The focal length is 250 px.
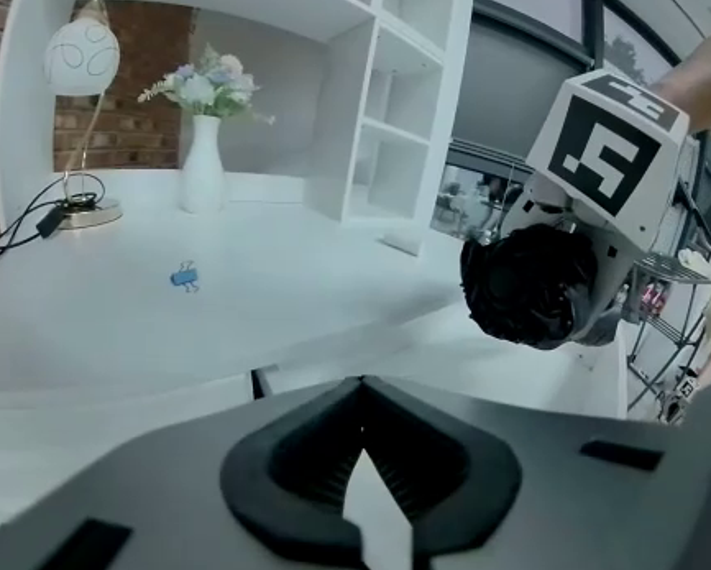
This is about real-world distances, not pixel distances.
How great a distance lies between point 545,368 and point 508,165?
111.0 cm

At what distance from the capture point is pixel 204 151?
412 millimetres

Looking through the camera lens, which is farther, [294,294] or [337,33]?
[337,33]

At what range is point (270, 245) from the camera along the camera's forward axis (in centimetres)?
36.3

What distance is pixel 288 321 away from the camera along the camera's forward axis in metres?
0.214

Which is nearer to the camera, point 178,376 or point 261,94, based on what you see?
point 178,376

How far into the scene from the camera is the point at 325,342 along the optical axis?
20.6 cm

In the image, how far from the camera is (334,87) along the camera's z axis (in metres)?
0.517

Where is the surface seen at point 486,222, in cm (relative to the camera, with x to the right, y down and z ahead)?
(77.4, -35.2, 132.1)

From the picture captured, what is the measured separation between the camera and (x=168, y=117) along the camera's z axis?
69.6 centimetres

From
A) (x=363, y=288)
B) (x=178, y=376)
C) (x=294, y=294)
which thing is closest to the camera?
(x=178, y=376)

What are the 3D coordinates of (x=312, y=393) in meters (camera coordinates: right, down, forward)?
(-0.017, 0.045, 0.099)

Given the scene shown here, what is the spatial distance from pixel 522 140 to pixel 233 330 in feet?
5.137

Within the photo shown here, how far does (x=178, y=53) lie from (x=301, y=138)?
655 mm

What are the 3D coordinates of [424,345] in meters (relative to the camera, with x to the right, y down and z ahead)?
(0.117, 0.106, 0.417)

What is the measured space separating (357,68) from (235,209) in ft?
1.438

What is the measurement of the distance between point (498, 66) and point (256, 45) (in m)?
1.177

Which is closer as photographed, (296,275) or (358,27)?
(296,275)

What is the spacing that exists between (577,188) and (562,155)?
0.020 m

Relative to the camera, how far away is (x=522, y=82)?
903 millimetres

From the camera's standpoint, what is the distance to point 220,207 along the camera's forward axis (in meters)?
0.492

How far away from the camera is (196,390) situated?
152 mm

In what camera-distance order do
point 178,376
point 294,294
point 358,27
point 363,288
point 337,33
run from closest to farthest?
point 178,376 → point 294,294 → point 363,288 → point 358,27 → point 337,33
